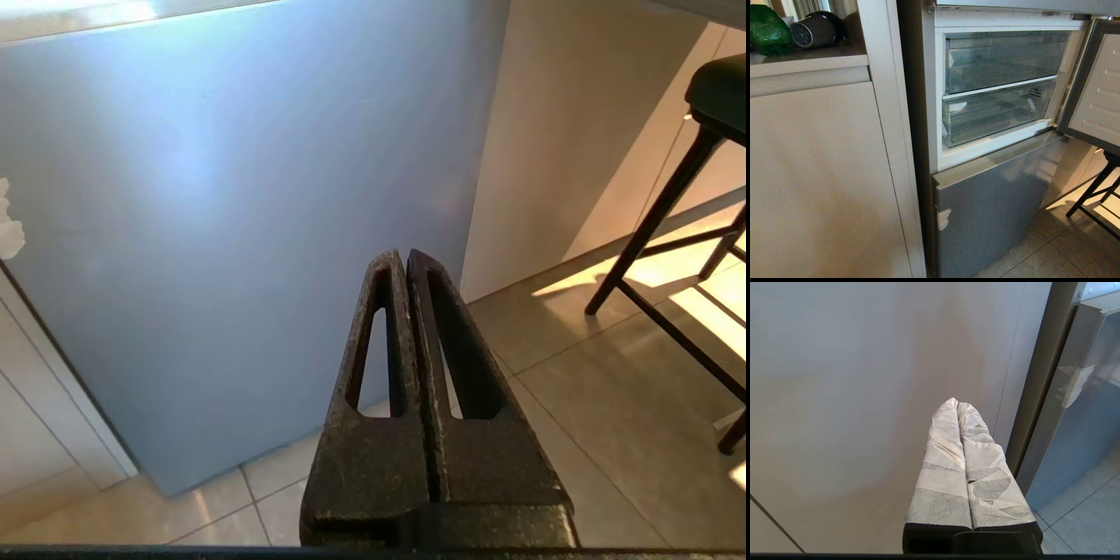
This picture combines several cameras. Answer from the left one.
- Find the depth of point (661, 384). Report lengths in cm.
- 110.8 cm
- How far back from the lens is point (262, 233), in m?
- 0.622 m
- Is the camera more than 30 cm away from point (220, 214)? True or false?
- true
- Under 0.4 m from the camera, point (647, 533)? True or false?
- false
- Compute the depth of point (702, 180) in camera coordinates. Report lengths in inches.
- 52.4 in
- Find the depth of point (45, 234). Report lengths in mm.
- 492 mm
